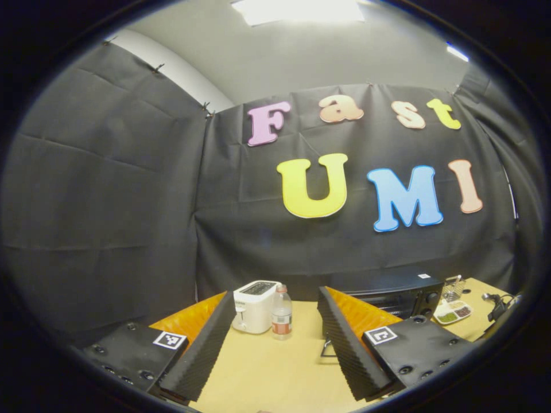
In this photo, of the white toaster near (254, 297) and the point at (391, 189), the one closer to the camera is the white toaster near (254, 297).
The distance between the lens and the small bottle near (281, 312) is 44.6 cm.
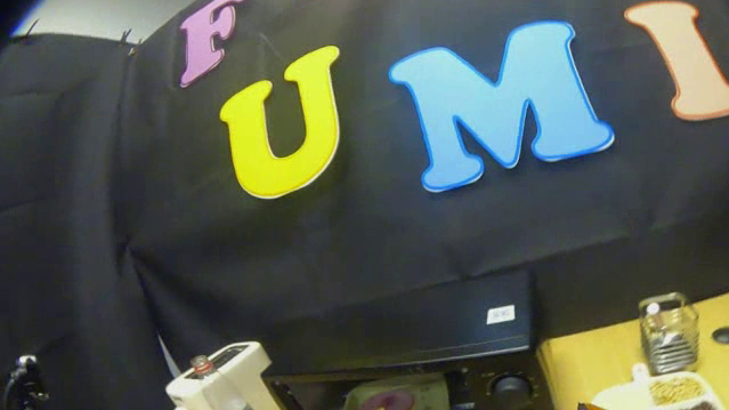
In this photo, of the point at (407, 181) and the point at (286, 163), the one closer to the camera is the point at (407, 181).
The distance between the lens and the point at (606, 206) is 52.6 cm.
